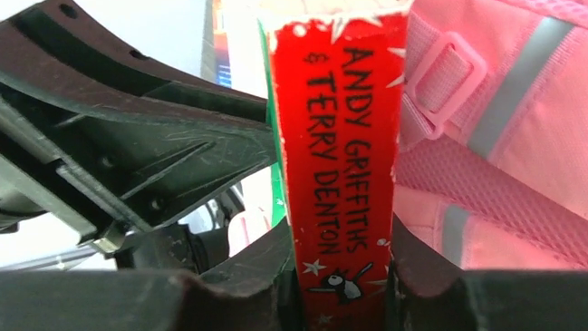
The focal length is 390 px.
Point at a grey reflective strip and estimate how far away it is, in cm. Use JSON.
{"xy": [548, 35], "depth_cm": 11.9}
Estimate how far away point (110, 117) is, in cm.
15.0
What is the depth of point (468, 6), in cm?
13.6
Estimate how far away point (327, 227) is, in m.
0.075
